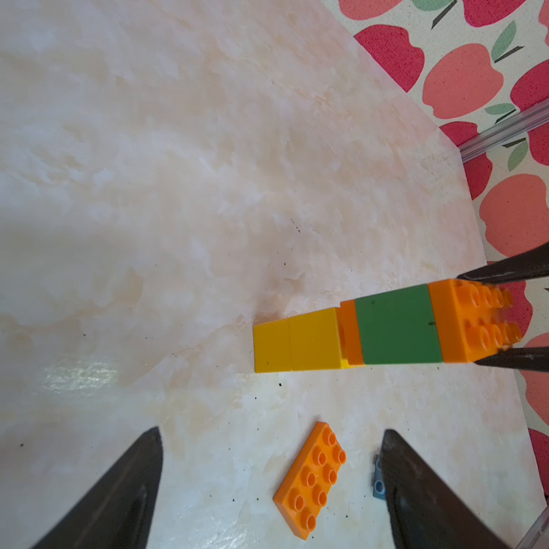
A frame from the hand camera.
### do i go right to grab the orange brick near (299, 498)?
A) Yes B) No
A

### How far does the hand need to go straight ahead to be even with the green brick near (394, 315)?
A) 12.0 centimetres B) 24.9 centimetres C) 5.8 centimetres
C

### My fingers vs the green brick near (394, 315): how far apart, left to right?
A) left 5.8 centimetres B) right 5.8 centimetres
B

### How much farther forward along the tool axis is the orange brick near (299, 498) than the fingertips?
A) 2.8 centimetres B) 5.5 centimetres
B

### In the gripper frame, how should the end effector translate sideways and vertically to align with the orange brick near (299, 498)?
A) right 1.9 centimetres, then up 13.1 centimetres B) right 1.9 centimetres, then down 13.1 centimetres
B

